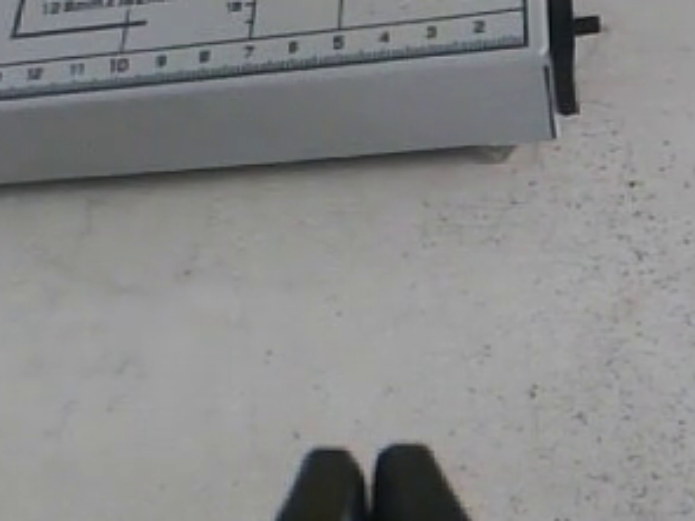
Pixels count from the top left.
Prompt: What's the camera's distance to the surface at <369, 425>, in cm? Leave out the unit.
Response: 24

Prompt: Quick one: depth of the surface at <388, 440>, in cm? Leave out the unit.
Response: 24

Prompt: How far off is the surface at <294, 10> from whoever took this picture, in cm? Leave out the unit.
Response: 25

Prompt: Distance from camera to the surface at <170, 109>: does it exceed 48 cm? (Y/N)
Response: N

